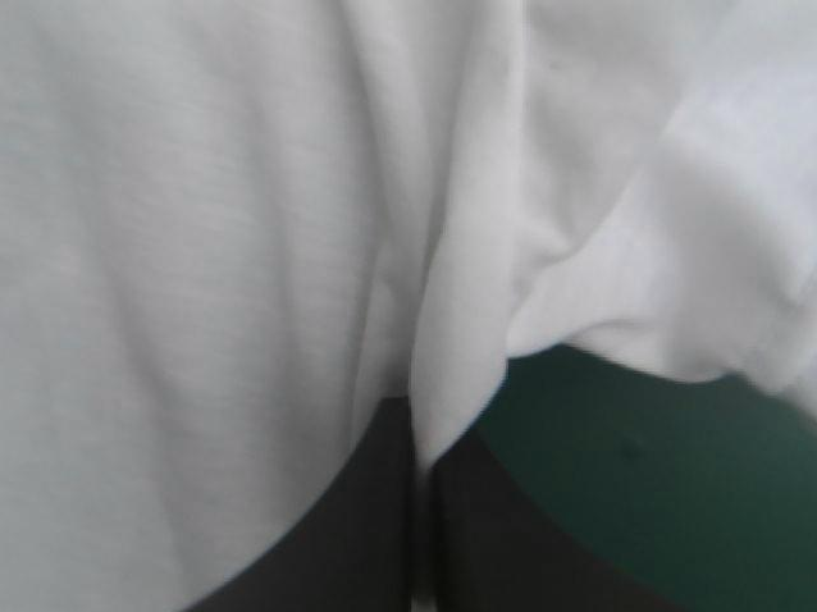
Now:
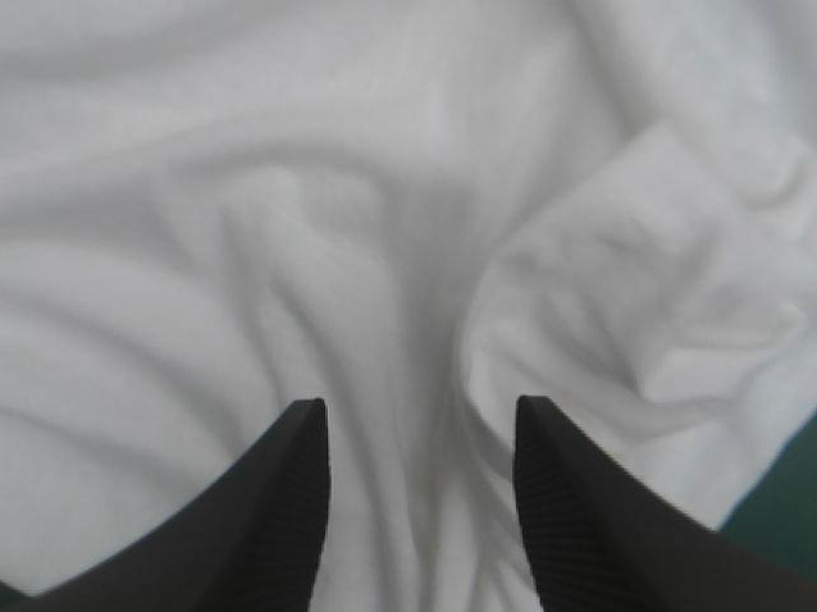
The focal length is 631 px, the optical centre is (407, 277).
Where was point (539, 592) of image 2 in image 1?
on the gripper
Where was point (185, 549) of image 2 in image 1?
on the gripper
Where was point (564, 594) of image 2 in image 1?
on the gripper
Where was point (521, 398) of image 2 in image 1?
on the gripper
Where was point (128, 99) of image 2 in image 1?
out of view
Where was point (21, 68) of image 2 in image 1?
out of view
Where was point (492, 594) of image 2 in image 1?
out of view
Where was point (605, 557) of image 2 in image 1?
on the gripper
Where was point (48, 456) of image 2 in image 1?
out of view
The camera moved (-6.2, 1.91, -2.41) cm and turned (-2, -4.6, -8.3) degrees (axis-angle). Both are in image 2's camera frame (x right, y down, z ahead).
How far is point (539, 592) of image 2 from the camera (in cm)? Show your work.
In image 1: it moves with the camera, so can't triangulate
Estimated depth ≈ 10.5 cm
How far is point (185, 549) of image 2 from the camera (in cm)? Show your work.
In image 1: it moves with the camera, so can't triangulate
Estimated depth ≈ 7.2 cm
